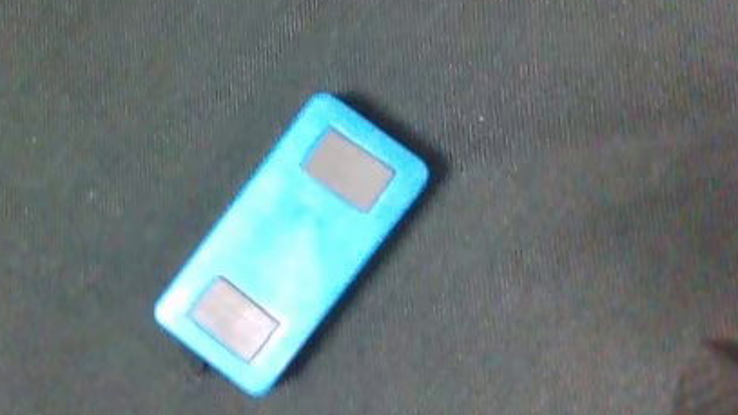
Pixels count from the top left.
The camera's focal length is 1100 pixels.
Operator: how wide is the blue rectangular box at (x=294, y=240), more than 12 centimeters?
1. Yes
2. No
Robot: 2
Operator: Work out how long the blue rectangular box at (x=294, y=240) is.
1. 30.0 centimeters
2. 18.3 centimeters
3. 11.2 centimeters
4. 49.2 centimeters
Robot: 3
